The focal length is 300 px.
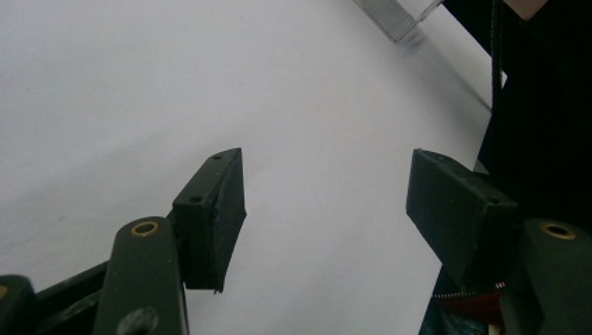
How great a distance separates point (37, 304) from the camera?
0.181ft

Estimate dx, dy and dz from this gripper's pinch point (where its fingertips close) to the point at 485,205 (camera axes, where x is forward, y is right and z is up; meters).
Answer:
(-0.041, 0.035, -0.007)

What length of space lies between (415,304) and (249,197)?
134 mm

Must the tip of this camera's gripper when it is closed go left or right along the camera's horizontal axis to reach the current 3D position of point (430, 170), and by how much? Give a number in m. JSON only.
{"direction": "right", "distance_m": 0.032}

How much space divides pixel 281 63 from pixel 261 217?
12.9cm

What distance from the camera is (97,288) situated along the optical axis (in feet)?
0.206

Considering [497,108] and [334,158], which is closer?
[334,158]

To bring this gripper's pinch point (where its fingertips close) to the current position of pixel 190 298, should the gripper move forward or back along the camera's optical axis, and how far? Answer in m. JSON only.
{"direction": "forward", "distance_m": 0.029}

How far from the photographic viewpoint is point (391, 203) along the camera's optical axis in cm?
23.5

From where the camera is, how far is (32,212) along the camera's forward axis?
0.410 feet

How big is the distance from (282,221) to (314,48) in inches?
6.57

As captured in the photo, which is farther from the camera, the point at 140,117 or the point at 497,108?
the point at 497,108

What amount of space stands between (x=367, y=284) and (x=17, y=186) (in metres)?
0.188

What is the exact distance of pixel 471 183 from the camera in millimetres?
79

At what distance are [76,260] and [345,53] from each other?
0.862ft

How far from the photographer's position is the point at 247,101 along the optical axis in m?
0.207

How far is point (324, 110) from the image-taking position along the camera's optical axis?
241mm

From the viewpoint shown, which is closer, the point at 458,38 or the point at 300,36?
the point at 300,36

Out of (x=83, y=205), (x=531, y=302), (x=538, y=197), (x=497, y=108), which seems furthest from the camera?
(x=497, y=108)

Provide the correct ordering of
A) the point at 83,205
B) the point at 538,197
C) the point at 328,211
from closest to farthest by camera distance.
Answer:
1. the point at 83,205
2. the point at 328,211
3. the point at 538,197

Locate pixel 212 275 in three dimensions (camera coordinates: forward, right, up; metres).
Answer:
(0.074, -0.020, -0.026)

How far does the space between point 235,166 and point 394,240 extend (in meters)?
0.163

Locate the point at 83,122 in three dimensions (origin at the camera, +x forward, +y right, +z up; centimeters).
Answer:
(14.9, -10.6, 2.3)

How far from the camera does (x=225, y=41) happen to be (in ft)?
0.723

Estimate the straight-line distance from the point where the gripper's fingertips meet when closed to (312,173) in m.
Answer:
0.096

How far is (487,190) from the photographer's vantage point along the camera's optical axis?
7.6cm

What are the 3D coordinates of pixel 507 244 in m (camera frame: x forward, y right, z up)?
(0.073, 0.051, -0.019)
